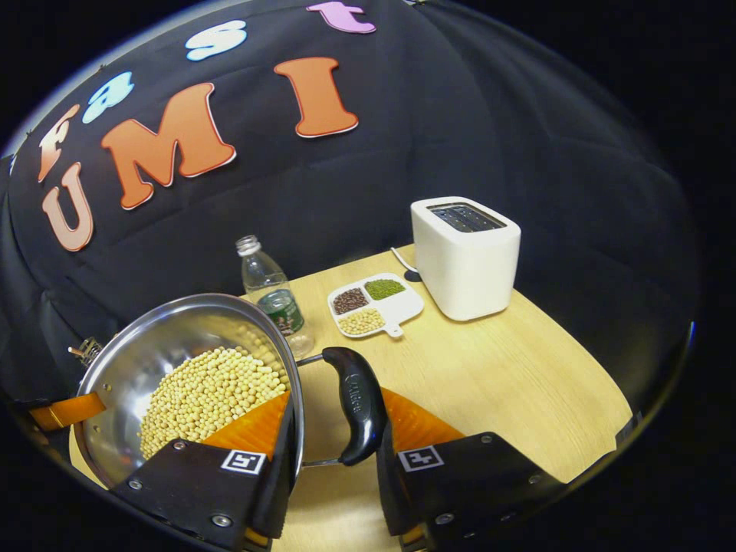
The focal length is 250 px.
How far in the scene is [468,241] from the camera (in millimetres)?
292

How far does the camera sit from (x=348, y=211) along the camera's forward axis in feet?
2.053

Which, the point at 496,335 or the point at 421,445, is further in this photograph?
the point at 496,335

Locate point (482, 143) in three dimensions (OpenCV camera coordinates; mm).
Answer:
(373, -454, 591)

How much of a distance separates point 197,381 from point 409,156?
69.7cm

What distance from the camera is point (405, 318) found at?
15.01 inches

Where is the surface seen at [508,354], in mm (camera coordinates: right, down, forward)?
(204, 120, 289)

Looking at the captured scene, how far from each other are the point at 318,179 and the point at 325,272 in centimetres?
26.7

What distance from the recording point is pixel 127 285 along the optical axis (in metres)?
0.456

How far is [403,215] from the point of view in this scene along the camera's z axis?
0.675 m

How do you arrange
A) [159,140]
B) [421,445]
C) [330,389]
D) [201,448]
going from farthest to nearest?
[159,140] → [330,389] → [421,445] → [201,448]

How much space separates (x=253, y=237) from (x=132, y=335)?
0.673ft

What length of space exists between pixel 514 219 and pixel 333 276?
623 mm

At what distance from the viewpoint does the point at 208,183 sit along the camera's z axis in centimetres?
46.1

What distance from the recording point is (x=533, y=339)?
0.296 meters

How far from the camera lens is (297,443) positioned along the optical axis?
0.270 ft

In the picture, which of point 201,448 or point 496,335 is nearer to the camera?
point 201,448
